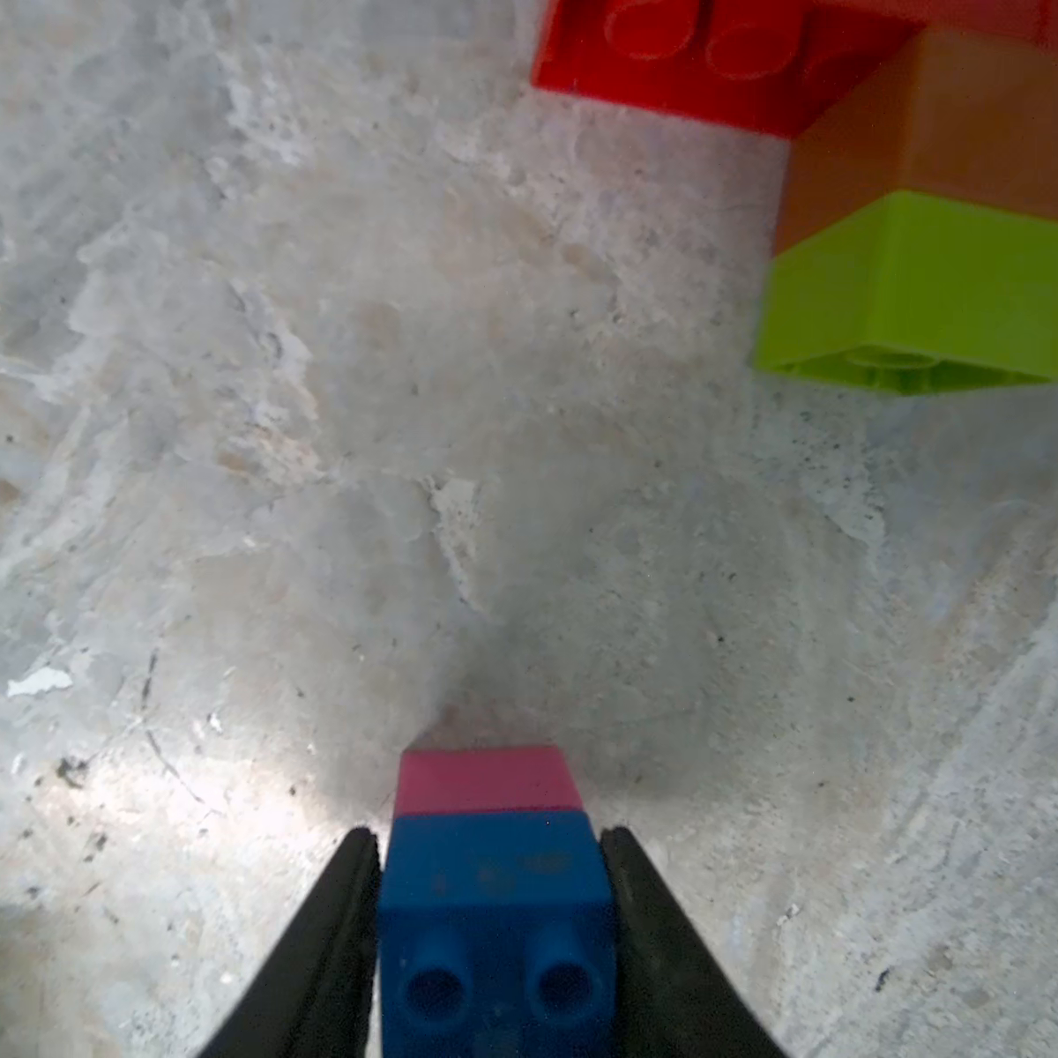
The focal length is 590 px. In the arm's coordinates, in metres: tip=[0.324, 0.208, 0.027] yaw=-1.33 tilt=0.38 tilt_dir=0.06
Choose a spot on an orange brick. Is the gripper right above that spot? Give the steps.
Orange brick: pixel (960, 128)
Spot straight below the gripper: (479, 862)
Offset right in the picture ≈ 0.066 m
Offset up in the picture ≈ 0.103 m
Picture right, in the arm's axes = (cos(yaw), sin(yaw)) = (cos(-1.33), sin(-1.33)) = (0.238, -0.971)
Picture up, in the arm's axes = (-sin(yaw), cos(yaw)) = (0.971, 0.238)
Move = offset right × picture right + offset up × picture up = 0.066 × (0.238, -0.971) + 0.103 × (0.971, 0.238) = (0.116, -0.040) m
Goal = tip + move = (0.324, 0.208) + (0.116, -0.040) = (0.440, 0.168) m
Length of the move = √(0.116² + (-0.040)²) = 0.123 m
Lined up (within 0.02 m)? 0.123 ≥ 0.02, so no
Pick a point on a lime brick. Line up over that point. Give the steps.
Lime brick: pixel (933, 294)
Spot straight below the gripper: (479, 862)
Offset right in the picture ≈ 0.063 m
Offset up in the picture ≈ 0.082 m
Picture right, in the arm's axes = (cos(yaw), sin(yaw)) = (cos(-1.33), sin(-1.33)) = (0.238, -0.971)
Picture up, in the arm's axes = (-sin(yaw), cos(yaw)) = (0.971, 0.238)
Move = offset right × picture right + offset up × picture up = 0.063 × (0.238, -0.971) + 0.082 × (0.971, 0.238) = (0.095, -0.042) m
Goal = tip + move = (0.324, 0.208) + (0.095, -0.042) = (0.419, 0.166) m
Length of the move = √(0.095² + (-0.042)²) = 0.104 m
Lined up already (within 0.02 m)? 0.104 ≥ 0.02, so no
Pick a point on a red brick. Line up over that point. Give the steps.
Red brick: pixel (711, 56)
Spot straight below the gripper: (479, 862)
Offset right in the picture ≈ 0.037 m
Offset up in the picture ≈ 0.120 m
Picture right, in the arm's axes = (cos(yaw), sin(yaw)) = (cos(-1.33), sin(-1.33)) = (0.238, -0.971)
Picture up, in the arm's axes = (-sin(yaw), cos(yaw)) = (0.971, 0.238)
Move = offset right × picture right + offset up × picture up = 0.037 × (0.238, -0.971) + 0.120 × (0.971, 0.238) = (0.125, -0.007) m
Goal = tip + move = (0.324, 0.208) + (0.125, -0.007) = (0.449, 0.201) m
Length of the move = √(0.125² + (-0.007)²) = 0.125 m
Lined up already (within 0.02 m)? 0.125 ≥ 0.02, so no
